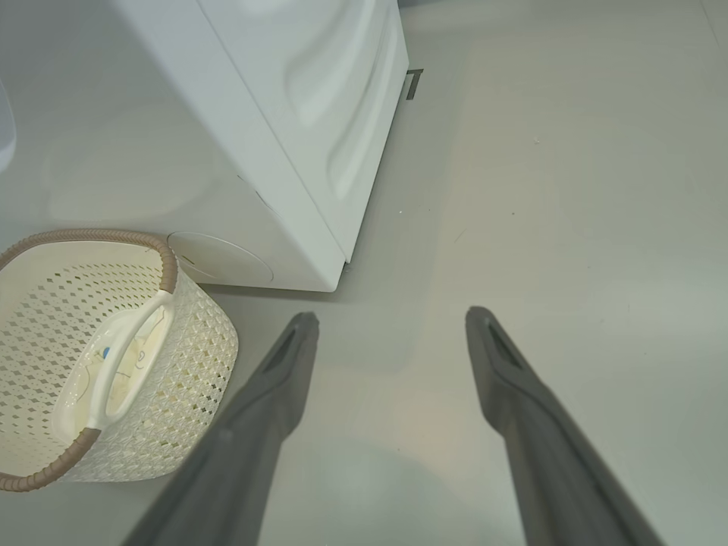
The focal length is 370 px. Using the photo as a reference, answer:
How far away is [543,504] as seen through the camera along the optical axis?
0.059 meters

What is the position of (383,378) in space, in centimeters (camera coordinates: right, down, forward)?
(2.1, 10.5, 37.2)

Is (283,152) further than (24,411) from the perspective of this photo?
No

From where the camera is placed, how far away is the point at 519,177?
17.94 inches

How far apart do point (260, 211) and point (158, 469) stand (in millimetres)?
257

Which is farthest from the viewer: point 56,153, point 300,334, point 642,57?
point 642,57

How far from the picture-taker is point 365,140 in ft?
1.481

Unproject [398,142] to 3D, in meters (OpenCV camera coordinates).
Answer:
(0.052, -0.192, 0.545)

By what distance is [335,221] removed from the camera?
39.5cm

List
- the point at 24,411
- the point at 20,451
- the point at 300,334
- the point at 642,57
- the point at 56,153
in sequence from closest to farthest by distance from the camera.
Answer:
the point at 300,334 < the point at 56,153 < the point at 20,451 < the point at 24,411 < the point at 642,57

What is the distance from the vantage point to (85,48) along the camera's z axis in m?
0.203

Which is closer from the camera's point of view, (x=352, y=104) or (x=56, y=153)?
(x=56, y=153)

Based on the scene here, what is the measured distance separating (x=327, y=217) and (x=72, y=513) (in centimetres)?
41.7

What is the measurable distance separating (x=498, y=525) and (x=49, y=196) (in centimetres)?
48.5

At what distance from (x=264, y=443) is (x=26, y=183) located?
0.414 meters

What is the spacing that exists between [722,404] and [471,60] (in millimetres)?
581

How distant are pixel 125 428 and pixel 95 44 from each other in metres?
0.261

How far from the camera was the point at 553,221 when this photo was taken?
41.0cm

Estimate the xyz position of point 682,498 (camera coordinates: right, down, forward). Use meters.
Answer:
(0.236, 0.169, 0.252)

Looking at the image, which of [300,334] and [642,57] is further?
[642,57]

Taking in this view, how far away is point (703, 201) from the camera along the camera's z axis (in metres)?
0.375

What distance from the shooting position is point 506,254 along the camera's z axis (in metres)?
0.403

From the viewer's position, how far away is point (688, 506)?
24.8 centimetres
